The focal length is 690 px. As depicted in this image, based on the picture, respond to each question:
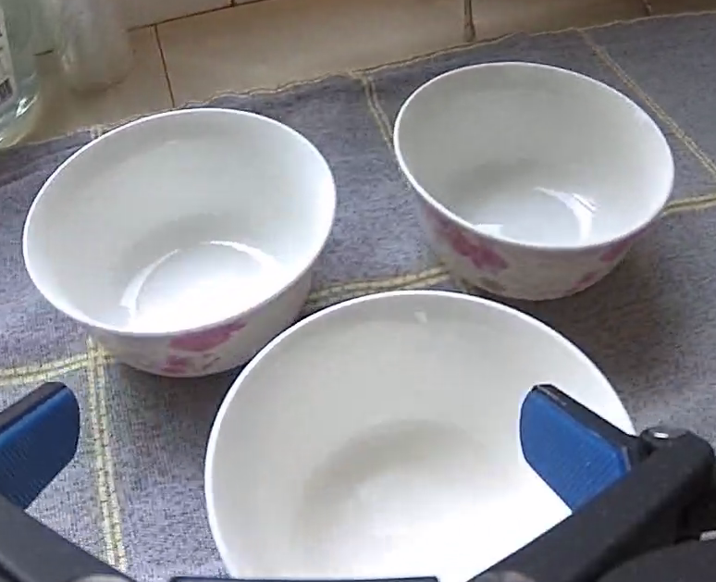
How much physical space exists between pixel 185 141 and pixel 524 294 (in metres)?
0.145

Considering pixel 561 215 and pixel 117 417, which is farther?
pixel 561 215

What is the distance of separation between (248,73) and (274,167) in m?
0.146

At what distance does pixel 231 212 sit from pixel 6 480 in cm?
19.0

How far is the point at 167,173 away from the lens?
269 millimetres

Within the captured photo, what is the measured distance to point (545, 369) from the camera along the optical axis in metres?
0.194

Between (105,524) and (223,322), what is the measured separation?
8.2 centimetres

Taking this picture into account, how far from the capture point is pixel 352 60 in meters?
0.382

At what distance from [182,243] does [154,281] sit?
21 millimetres

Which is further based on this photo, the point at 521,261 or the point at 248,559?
the point at 521,261

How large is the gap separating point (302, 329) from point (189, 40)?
0.951ft

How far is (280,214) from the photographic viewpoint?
266 millimetres

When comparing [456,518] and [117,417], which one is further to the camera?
[117,417]

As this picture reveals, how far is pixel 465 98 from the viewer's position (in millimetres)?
283

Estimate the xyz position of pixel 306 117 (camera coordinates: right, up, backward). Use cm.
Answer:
(-2.6, 8.7, -34.0)

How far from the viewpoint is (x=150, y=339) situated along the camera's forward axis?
0.200 metres

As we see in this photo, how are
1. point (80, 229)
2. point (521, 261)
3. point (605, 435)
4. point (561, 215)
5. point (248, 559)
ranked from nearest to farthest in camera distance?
point (605, 435), point (248, 559), point (521, 261), point (80, 229), point (561, 215)

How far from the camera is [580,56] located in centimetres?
38.0

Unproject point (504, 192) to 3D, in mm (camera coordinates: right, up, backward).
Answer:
(65, 42, -299)

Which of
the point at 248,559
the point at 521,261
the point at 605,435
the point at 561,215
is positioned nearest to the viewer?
the point at 605,435

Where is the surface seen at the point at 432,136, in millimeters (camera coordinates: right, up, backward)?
(31, 63, -276)

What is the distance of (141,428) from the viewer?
23.5 cm

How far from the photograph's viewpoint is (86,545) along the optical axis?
0.676ft
